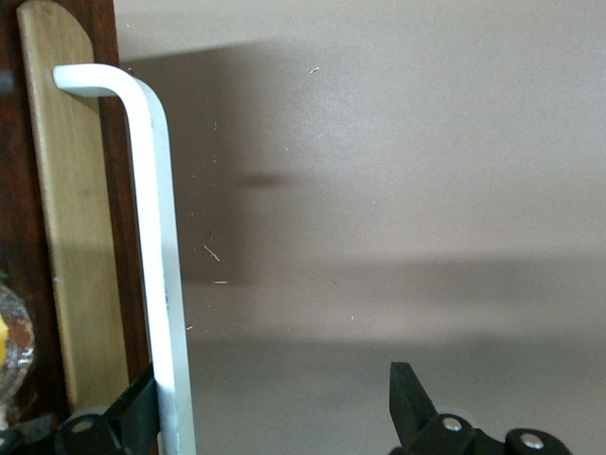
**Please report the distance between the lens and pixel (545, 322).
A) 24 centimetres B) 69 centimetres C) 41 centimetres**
A) 24 centimetres

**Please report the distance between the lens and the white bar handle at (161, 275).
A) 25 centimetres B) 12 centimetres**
B) 12 centimetres

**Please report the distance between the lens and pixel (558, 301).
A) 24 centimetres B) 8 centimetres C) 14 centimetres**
A) 24 centimetres

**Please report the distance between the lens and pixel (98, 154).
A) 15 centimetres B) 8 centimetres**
A) 15 centimetres

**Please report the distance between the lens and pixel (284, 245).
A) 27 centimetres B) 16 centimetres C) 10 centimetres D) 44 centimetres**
A) 27 centimetres

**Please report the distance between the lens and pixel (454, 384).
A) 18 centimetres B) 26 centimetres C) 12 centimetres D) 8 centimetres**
B) 26 centimetres

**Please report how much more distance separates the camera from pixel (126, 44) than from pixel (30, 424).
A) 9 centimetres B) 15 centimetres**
B) 15 centimetres

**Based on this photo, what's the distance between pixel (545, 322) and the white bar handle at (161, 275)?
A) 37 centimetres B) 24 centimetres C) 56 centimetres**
B) 24 centimetres

